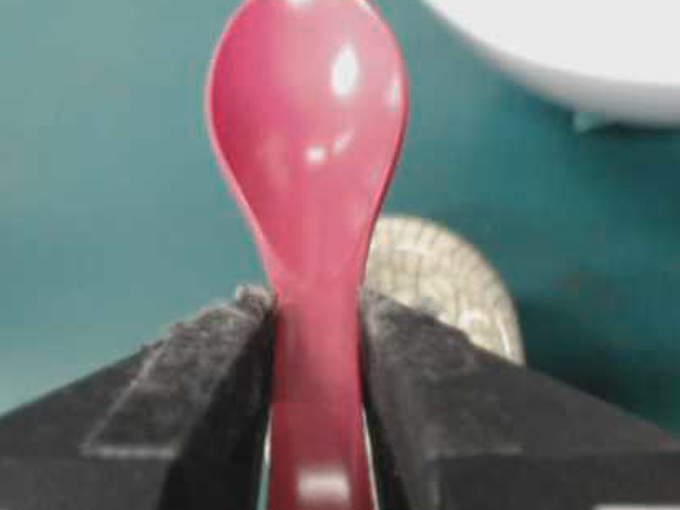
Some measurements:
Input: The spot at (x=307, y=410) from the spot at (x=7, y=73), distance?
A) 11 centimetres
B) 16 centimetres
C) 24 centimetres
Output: C)
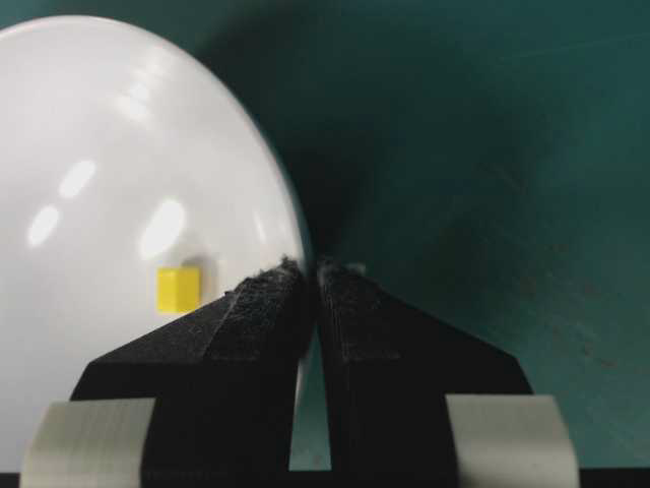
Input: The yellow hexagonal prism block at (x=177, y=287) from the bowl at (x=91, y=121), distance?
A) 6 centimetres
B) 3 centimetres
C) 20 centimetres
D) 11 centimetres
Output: A)
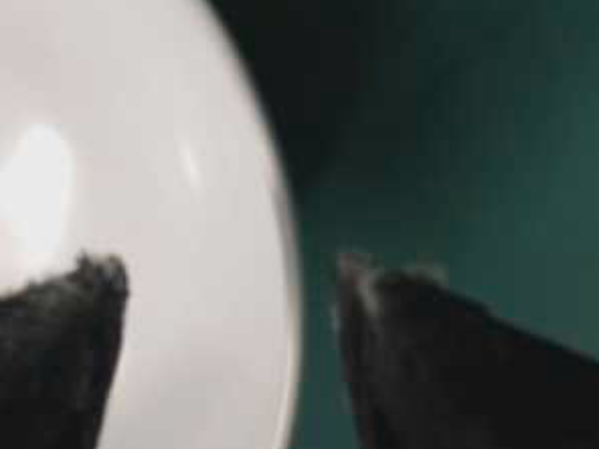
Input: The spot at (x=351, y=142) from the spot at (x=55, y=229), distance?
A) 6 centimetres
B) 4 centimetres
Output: A)
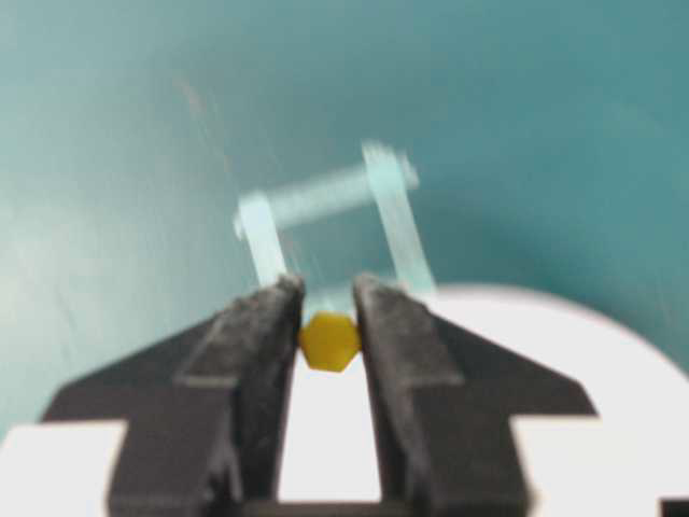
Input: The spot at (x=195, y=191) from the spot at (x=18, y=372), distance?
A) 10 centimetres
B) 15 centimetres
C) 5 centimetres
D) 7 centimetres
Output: A)
